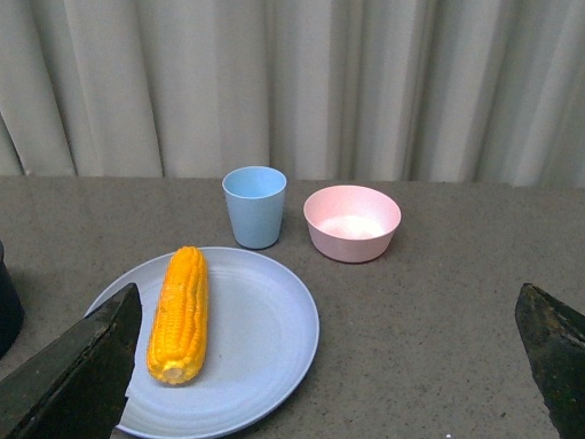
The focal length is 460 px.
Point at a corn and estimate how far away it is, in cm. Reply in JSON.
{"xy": [179, 338], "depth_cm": 38.3}
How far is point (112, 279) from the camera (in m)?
0.526
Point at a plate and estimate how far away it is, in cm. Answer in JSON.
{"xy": [265, 321], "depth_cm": 45.9}
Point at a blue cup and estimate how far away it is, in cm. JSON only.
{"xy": [254, 187], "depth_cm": 58.8}
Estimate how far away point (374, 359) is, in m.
0.425
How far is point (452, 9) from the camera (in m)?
0.622
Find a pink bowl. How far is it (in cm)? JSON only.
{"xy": [354, 220], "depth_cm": 61.3}
